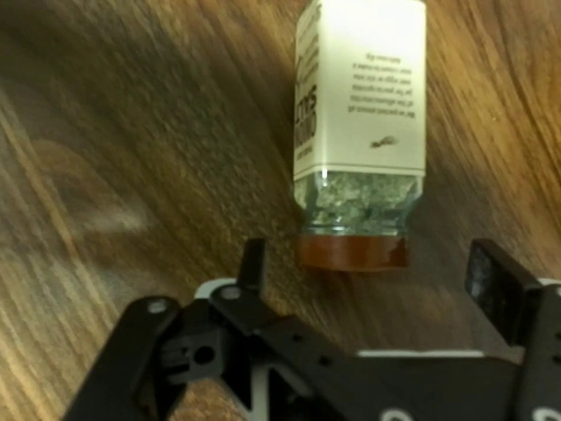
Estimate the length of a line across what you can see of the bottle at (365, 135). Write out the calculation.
Real size ≈ 5.0 cm
Edge pixels: (294, 135), (425, 135)
Apparent size = 425 − 294 = 131 px
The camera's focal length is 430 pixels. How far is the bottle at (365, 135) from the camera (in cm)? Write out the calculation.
Distance from the camera = focal length × real size ÷ apparent size = 430 × 5.0 ÷ 131 = 16.4 cm
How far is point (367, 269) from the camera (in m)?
0.157
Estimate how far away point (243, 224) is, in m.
0.182
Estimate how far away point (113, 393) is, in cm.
8.2
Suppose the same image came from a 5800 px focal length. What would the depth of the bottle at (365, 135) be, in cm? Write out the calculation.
Distance from the camera = focal length × real size ÷ apparent size = 5800 × 5.0 ÷ 131 = 221.4 cm
